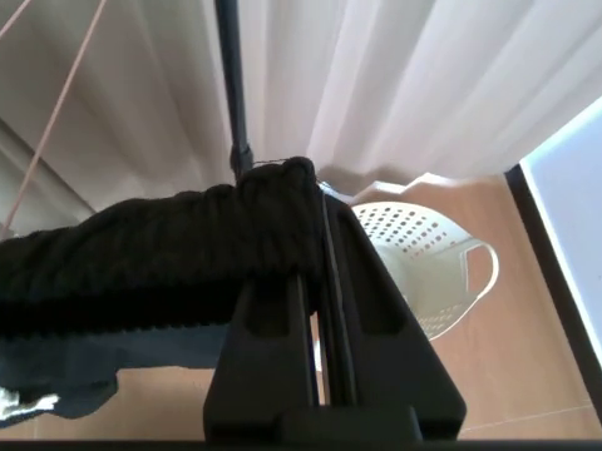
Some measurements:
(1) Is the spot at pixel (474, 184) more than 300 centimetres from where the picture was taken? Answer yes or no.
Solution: no
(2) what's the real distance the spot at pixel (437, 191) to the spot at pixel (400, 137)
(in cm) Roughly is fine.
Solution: 47 centimetres
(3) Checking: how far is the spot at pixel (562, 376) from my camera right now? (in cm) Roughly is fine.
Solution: 133 centimetres
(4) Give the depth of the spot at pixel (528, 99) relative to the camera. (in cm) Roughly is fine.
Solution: 110 centimetres
